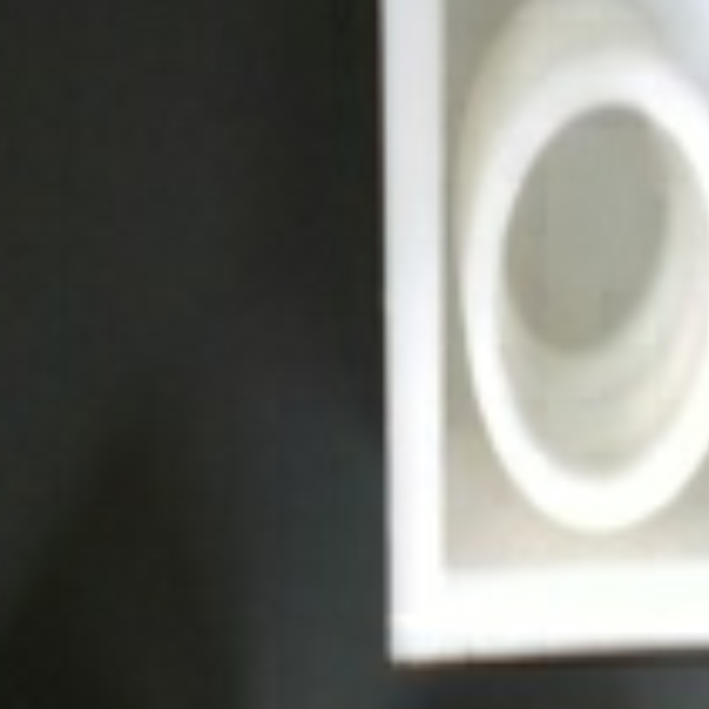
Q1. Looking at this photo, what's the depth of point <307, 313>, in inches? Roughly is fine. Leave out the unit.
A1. 6

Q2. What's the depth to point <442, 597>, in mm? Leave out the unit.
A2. 123

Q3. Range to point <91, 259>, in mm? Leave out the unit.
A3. 156

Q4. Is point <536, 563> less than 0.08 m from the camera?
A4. No

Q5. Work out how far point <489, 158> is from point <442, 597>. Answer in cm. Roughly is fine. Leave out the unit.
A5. 3

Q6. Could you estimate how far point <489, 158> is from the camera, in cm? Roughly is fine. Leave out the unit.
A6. 12

